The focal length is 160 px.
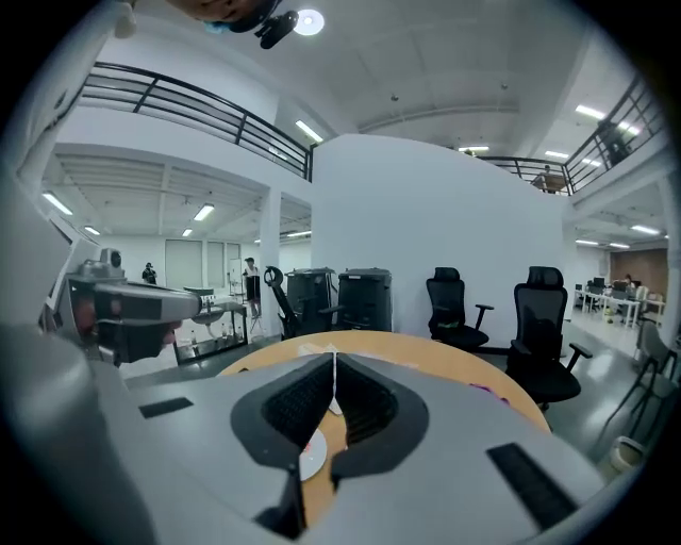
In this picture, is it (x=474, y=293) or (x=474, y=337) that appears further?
(x=474, y=293)

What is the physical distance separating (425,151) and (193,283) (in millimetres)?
6276

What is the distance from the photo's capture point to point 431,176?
5.796 feet

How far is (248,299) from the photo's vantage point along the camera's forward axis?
260.4 cm

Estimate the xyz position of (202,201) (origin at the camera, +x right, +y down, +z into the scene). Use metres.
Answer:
(-2.478, -1.343, 2.294)

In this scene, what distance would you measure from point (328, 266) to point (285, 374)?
247.1 cm

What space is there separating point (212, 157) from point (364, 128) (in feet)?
14.03

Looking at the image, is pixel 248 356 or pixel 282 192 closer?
pixel 248 356

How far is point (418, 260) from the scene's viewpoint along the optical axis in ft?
6.29

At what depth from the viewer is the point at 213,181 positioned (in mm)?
1813

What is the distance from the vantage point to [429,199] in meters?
1.81

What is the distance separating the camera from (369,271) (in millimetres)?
1666

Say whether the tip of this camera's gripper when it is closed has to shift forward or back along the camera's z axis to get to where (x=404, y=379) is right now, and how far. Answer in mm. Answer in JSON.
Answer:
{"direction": "back", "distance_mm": 37}

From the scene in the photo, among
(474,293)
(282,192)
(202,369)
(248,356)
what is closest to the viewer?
(248,356)

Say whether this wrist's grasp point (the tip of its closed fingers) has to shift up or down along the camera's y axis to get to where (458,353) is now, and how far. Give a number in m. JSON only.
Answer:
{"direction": "down", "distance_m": 0.281}

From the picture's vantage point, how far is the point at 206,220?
315.4 cm

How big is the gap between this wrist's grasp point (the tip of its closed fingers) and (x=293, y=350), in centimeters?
61.5

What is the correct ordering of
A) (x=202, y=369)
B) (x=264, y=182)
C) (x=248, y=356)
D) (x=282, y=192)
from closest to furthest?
(x=248, y=356), (x=202, y=369), (x=264, y=182), (x=282, y=192)

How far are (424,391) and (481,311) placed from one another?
1971mm

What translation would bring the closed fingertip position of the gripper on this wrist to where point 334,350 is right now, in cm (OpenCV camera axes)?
(-0.3, 22.6, 44.9)

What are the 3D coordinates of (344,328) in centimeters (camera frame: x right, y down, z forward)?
(7.6, 59.5, 171.7)

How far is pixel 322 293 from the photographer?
2.01 m

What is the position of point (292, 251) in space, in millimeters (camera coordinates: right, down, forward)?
(-1418, -715, 4909)

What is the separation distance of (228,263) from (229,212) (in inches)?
80.15

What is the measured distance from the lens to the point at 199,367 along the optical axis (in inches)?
47.34

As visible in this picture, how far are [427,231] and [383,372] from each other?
7.147ft

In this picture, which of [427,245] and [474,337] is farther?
[427,245]
